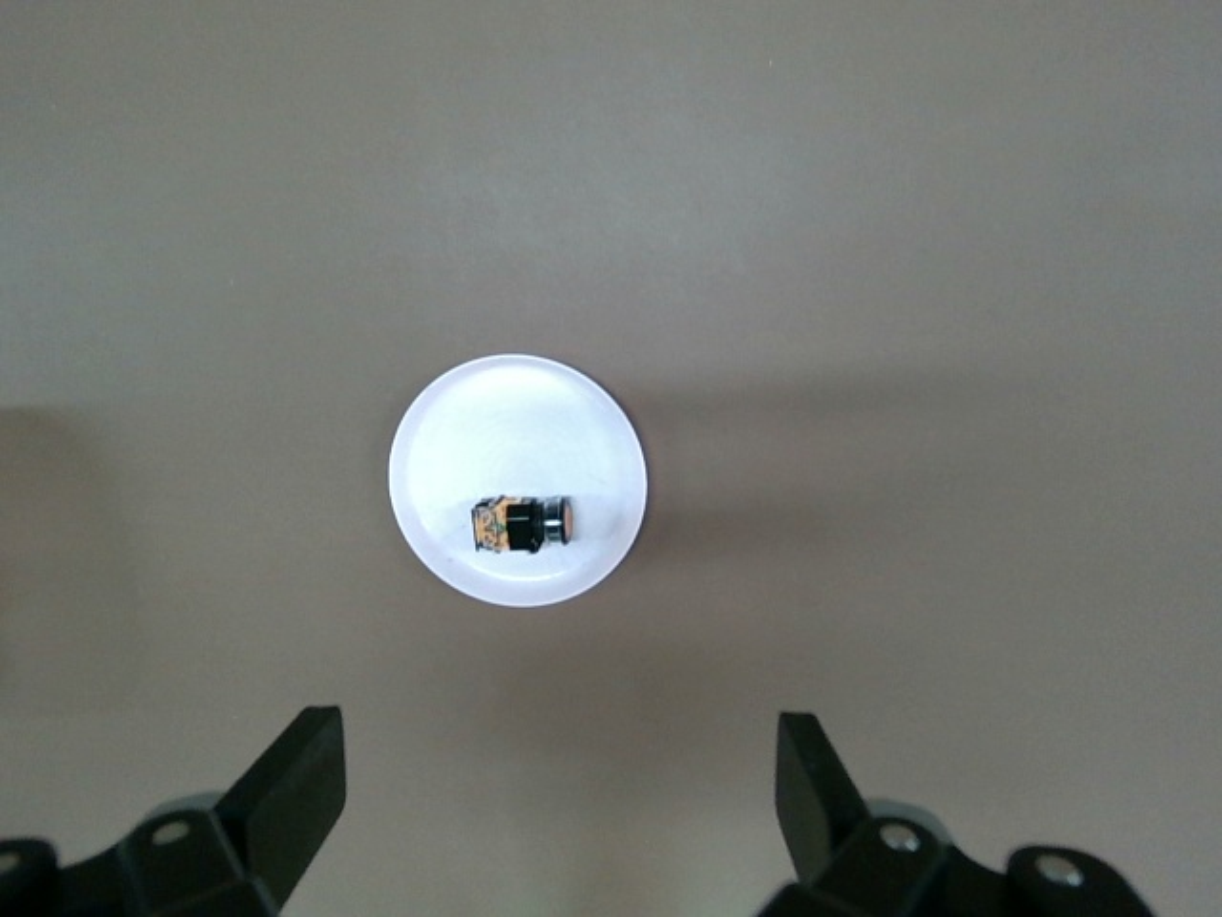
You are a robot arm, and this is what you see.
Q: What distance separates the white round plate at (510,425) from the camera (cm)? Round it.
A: 53 cm
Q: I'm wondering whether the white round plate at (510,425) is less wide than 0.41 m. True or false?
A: True
